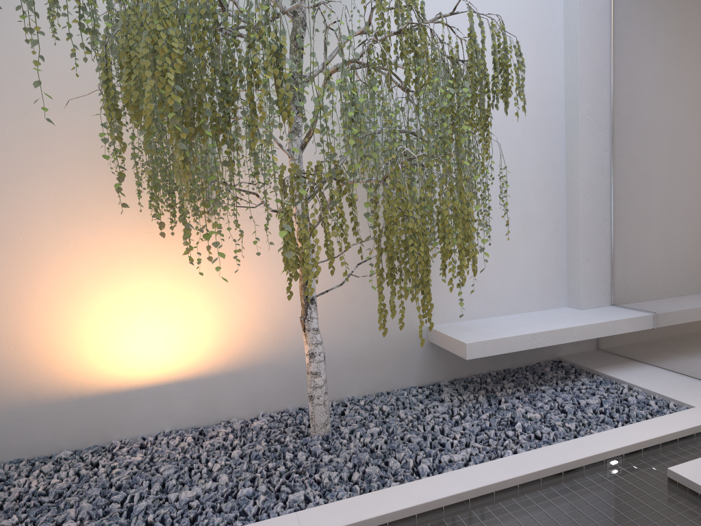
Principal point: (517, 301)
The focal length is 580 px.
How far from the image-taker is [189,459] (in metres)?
2.92

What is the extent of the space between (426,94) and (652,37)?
2145 mm

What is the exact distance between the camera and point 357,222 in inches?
95.5

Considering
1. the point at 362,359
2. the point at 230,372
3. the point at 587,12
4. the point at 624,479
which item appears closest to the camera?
the point at 624,479

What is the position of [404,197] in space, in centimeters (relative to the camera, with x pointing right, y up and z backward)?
(-45, 42, -234)

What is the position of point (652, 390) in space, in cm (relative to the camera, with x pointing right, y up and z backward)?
(89, -56, -360)

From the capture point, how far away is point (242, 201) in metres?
3.39

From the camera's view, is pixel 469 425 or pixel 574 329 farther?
pixel 574 329

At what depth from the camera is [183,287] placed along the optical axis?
3301 mm

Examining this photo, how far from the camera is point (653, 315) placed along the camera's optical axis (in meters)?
4.08

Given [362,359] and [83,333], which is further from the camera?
[362,359]

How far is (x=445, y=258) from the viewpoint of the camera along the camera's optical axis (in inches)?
90.8

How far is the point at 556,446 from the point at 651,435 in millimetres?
487

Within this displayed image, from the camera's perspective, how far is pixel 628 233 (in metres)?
4.27

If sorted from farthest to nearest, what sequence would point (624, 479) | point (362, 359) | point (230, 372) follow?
point (362, 359) > point (230, 372) > point (624, 479)

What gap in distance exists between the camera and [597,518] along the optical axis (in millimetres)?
2233

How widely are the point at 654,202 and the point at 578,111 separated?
883 mm

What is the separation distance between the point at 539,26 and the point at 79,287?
10.8 feet

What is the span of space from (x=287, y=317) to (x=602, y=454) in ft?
6.96

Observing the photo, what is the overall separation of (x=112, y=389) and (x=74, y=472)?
0.52 meters

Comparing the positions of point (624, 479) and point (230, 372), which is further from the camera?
point (230, 372)

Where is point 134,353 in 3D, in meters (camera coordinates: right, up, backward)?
(-2.11, -0.29, -3.23)

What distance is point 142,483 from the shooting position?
2700mm
